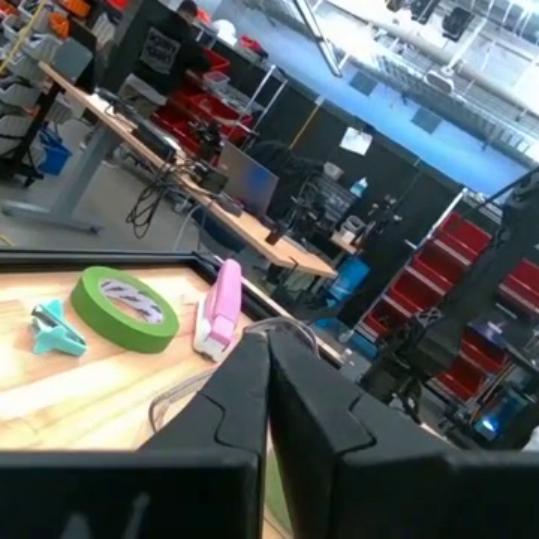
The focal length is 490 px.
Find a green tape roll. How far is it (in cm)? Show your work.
Position in the image: (107, 285)
Endpoints: (78, 283), (171, 338)
Apparent size = √((171 − 78)² + (338 − 283)²) = 108 px
Physical size ≈ 11.1 cm
Depth = focal length × physical size ÷ apparent size = 490 × 11.1 ÷ 108 = 50.4 cm
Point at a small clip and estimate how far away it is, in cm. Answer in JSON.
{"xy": [57, 336], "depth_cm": 40.9}
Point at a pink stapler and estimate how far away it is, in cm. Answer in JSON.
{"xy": [219, 307], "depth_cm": 59.9}
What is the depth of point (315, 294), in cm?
233.0
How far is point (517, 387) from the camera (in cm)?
367.4
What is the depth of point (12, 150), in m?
3.010
